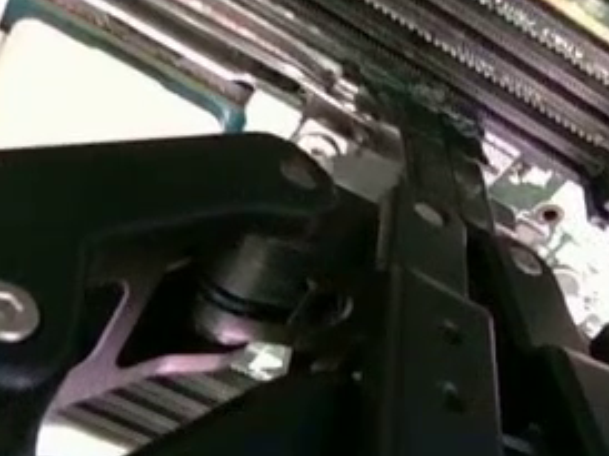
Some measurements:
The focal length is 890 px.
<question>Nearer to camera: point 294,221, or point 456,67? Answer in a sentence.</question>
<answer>Point 294,221 is in front.</answer>
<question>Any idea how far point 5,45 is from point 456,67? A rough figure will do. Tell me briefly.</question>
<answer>Around 3 inches, point to point.</answer>
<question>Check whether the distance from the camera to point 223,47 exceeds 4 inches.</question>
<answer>Yes</answer>
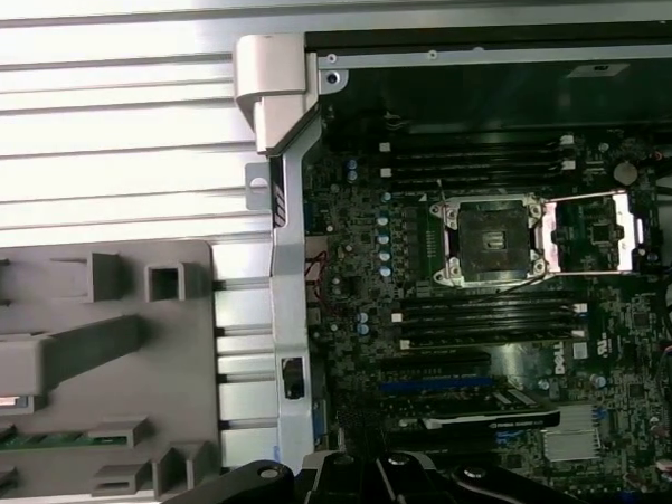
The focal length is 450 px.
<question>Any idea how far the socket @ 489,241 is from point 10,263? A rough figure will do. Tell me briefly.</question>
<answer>Around 16 inches, point to point.</answer>
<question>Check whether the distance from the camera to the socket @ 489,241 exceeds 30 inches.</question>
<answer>No</answer>
